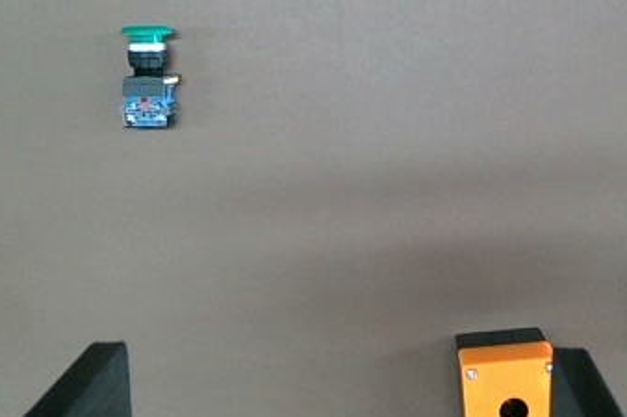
The Euclidean distance from the gripper fingertips to the orange box at 509,399 is 419 mm.
